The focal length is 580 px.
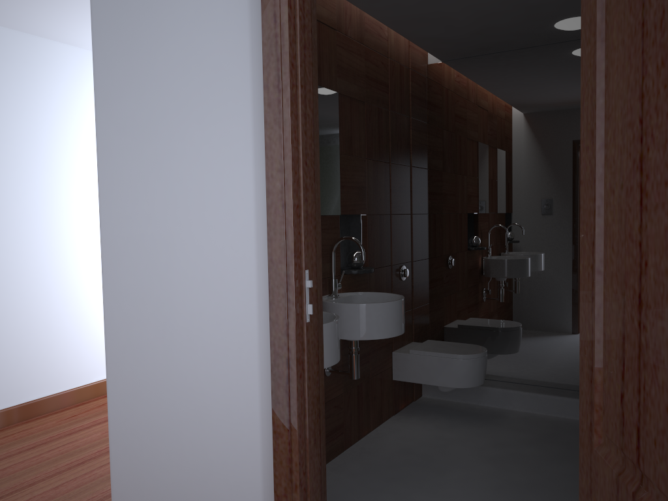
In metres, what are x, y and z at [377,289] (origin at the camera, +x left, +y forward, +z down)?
(-0.26, 3.44, 0.23)

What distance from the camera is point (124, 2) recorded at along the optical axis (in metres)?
1.80

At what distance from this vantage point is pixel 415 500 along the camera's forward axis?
2.57 metres

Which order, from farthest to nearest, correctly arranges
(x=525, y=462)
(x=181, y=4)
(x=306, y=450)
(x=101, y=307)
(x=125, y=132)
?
(x=101, y=307) > (x=525, y=462) > (x=125, y=132) > (x=181, y=4) > (x=306, y=450)

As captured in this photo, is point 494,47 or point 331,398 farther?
point 494,47

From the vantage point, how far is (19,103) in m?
3.66

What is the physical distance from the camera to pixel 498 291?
3887 mm

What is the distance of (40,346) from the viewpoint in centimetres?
380

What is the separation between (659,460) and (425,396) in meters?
3.30

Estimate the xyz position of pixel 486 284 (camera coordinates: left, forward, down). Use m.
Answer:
(-1.03, 3.93, 0.23)

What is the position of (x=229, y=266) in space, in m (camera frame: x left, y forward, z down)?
(0.30, 1.64, 0.05)

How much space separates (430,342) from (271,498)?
230cm

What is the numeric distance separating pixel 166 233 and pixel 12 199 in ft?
7.90

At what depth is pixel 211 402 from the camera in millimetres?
1713

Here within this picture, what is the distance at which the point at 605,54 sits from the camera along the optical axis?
39.2 inches

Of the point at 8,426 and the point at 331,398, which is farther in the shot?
the point at 8,426

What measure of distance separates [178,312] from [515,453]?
2121 millimetres

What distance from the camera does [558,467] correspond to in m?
2.87

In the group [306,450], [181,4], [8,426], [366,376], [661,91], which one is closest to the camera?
[661,91]

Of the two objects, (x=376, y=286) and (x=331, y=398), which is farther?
(x=376, y=286)

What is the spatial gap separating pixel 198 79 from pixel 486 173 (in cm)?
263

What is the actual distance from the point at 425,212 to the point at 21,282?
2696 millimetres

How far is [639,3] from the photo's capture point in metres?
0.85
